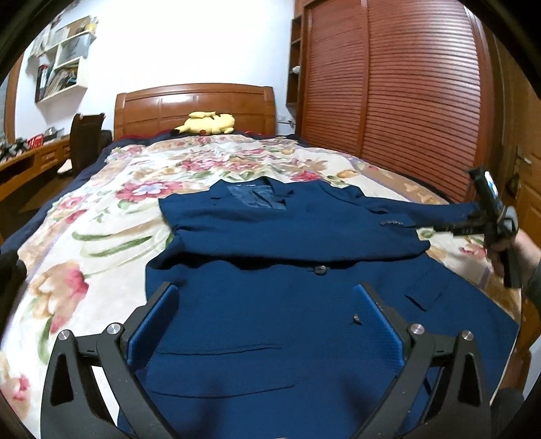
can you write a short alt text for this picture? A dark blue garment is laid out on a bed with a floral cover, with gripper fingers in the foreground.
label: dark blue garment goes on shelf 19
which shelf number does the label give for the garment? shelf 19
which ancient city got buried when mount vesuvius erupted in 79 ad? Pompeii was buried by the eruption, along with nearby towns like Herculaneum.
If I drew a straight line from the bed at x=101, y=243 to pixel x=275, y=97, how long would it be? Around 1.907 m
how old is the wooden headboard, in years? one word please unknown
How far is pixel x=131, y=325 away from pixel x=275, y=240? Around 0.262 m
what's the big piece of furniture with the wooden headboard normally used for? sleeping on
Is it pixel x=131, y=325 or the bed at x=101, y=243 that's farther from the camera? The bed at x=101, y=243
